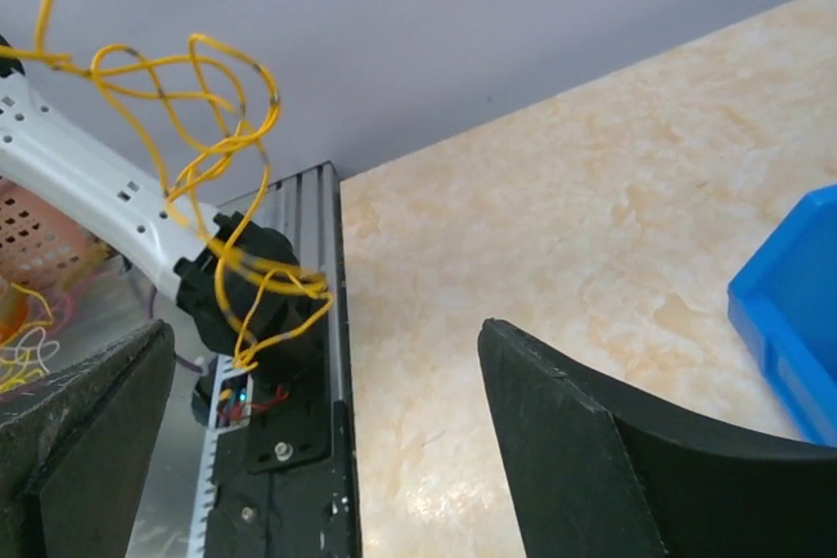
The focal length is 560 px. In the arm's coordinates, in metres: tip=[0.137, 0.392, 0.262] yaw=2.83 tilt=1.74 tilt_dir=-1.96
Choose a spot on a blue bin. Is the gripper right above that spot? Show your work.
Blue bin: at (808, 313)
Going straight down, the gripper lands: below the picture
Error right in the picture ≈ 0.206 m
Error up in the picture ≈ 0.118 m
Picture right, in the arm's axes = (cos(yaw), sin(yaw)) = (cos(2.83), sin(2.83)) = (-0.952, 0.307)
Picture up, in the arm's axes = (-sin(yaw), cos(yaw)) = (-0.307, -0.952)
Move = error right × picture right + error up × picture up = 0.206 × (-0.952, 0.307) + 0.118 × (-0.307, -0.952) = (-0.232, -0.049) m
Goal = tip + move = (0.137, 0.392) + (-0.232, -0.049) = (-0.095, 0.343) m
Length of the move = √((-0.232)² + (-0.049)²) = 0.237 m
Lined up (within 0.02 m)? 0.237 ≥ 0.02, so no
